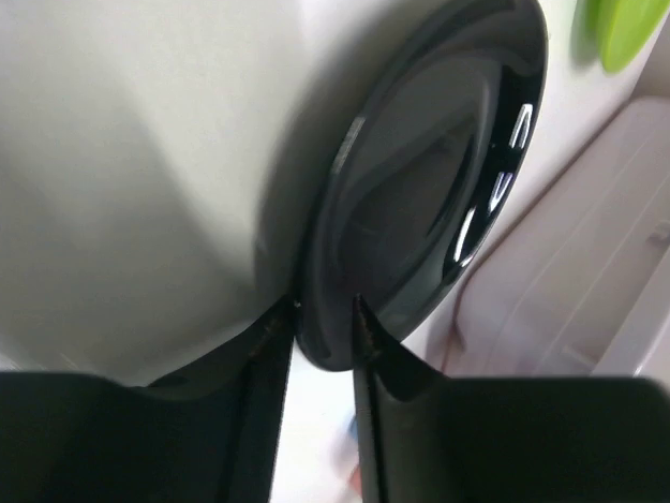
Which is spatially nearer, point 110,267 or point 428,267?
point 110,267

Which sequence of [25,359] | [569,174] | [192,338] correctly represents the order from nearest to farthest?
[25,359], [192,338], [569,174]

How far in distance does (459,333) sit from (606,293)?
4.35 inches

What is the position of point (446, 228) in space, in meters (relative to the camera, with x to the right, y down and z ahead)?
(0.054, -0.011, 0.205)

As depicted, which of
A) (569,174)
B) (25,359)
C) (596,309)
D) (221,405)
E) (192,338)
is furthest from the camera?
(569,174)

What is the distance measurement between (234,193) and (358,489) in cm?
36.6

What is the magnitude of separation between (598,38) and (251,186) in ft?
0.735

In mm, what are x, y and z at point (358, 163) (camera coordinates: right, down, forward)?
(7, -27, 130)

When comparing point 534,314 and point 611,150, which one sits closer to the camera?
point 534,314

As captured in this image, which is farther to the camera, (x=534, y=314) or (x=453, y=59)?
(x=534, y=314)

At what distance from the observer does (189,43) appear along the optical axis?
81 millimetres

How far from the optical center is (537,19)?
0.481 feet

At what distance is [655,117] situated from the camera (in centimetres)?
38.8

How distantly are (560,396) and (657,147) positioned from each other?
42.1 cm

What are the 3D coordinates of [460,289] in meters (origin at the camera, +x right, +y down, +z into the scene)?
(0.092, 0.027, 0.307)

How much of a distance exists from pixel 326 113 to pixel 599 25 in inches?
7.63

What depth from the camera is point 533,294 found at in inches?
10.75

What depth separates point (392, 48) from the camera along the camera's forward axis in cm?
12.5

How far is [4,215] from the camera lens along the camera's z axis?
72 mm

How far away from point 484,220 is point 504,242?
113mm

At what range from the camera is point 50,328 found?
88 millimetres

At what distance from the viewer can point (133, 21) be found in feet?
0.239

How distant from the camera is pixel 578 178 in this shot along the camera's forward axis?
34.9cm
